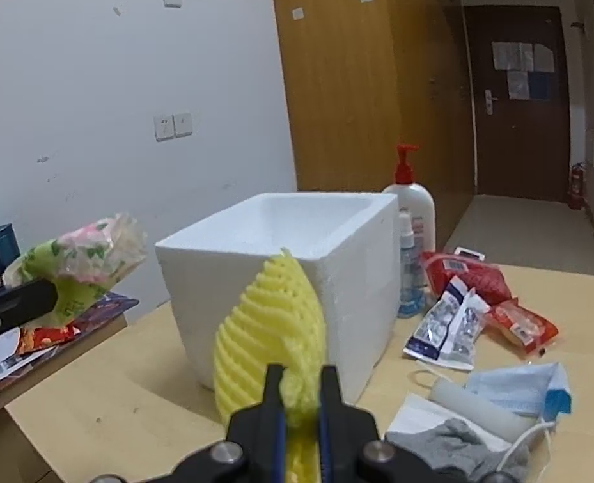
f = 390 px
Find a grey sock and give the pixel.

(453, 444)

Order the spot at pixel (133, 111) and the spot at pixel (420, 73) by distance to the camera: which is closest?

the spot at pixel (133, 111)

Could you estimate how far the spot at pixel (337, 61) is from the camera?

about 171.5 centimetres

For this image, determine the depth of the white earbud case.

I'd need a view that shows the white earbud case, and this one doesn't.

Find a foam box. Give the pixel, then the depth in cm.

(353, 298), 30.2 centimetres

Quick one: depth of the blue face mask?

about 28.6 centimetres

